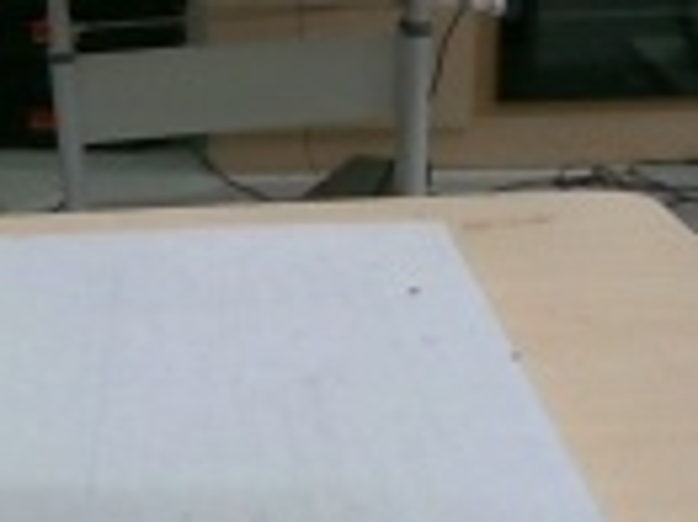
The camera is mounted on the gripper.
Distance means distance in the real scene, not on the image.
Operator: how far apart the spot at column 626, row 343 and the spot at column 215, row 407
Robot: approximately 16.0 centimeters
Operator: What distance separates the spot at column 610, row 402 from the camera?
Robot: approximately 38.0 centimeters
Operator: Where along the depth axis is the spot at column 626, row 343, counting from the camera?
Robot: approximately 42.0 centimeters
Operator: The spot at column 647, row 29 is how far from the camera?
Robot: approximately 281.2 centimeters
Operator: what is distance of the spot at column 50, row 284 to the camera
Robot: approximately 42.3 centimeters
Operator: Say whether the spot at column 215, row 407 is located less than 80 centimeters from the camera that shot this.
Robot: yep
